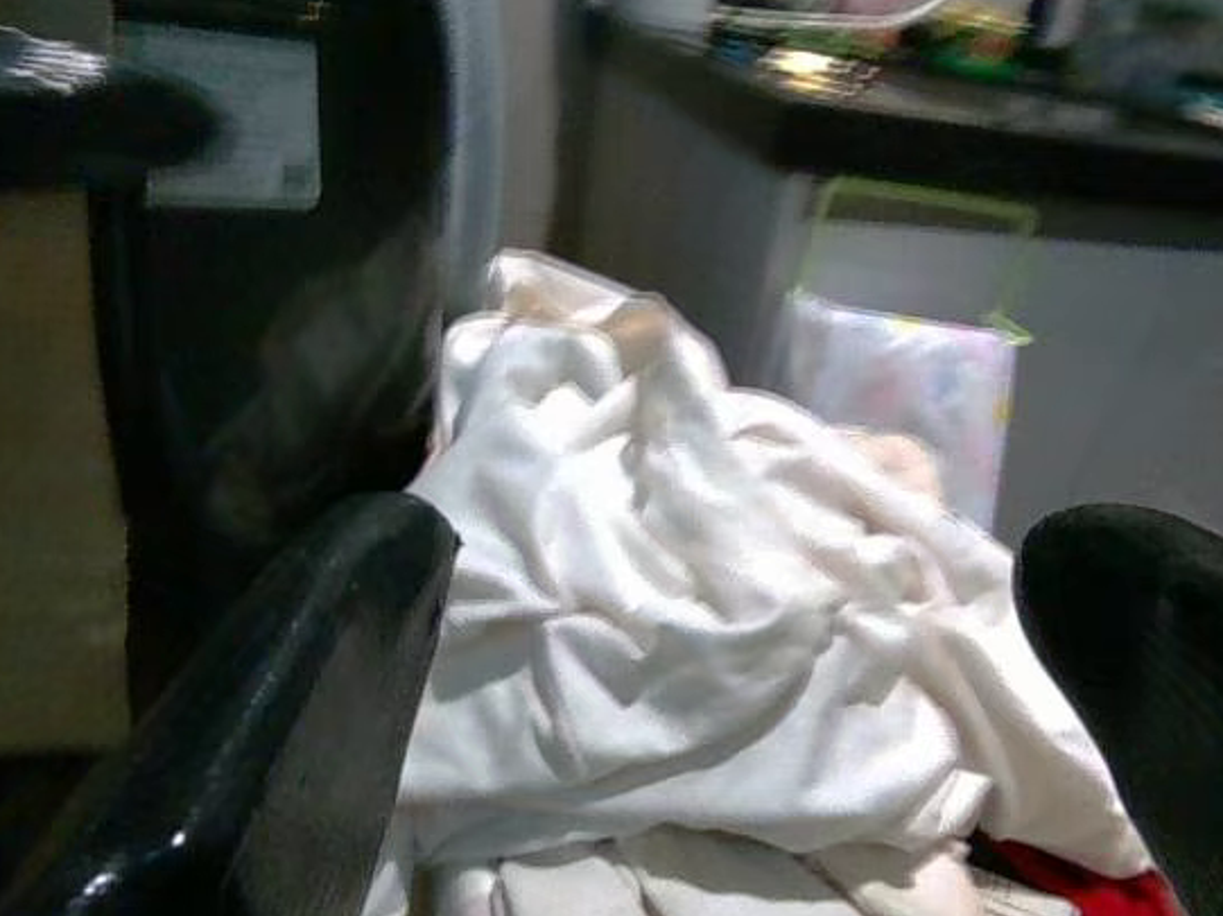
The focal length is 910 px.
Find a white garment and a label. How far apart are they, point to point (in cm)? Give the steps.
White garment: pixel (715, 627), depth ≈ 29.6 cm
Label: pixel (256, 82), depth ≈ 30.5 cm
Offset in the image plane ≈ 23.8 cm
Depth offset = 30.5 - 29.6 = 0.9 cm
Straight-line distance = √(offset in the image plane² + depth offset²) = √(23.8² + 0.9²) = 23.8 cm
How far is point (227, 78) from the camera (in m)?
0.300
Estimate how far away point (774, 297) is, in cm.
66.4
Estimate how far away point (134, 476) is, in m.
0.358
